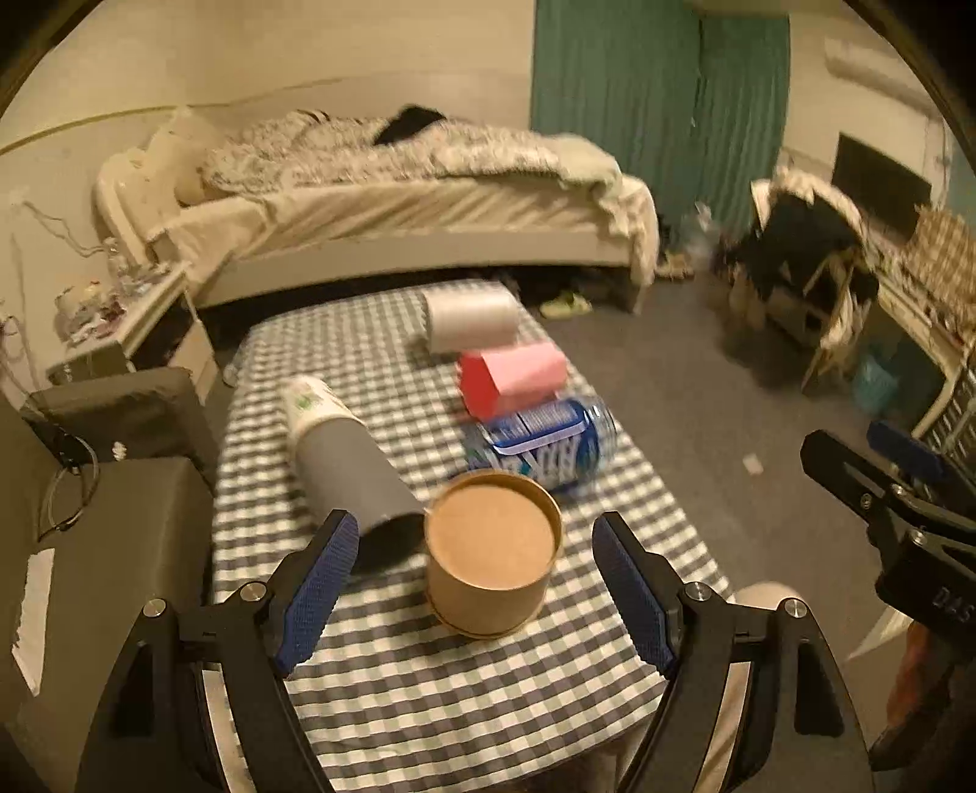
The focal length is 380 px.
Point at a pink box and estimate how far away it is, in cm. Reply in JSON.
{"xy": [503, 381], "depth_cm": 32.1}
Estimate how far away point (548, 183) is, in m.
1.109
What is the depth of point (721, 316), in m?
1.692
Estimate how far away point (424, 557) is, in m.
0.264
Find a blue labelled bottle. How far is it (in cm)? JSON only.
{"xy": [557, 441], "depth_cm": 26.5}
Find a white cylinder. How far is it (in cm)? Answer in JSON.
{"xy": [479, 318], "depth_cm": 40.0}
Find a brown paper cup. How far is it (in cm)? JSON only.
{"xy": [479, 612], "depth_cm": 19.2}
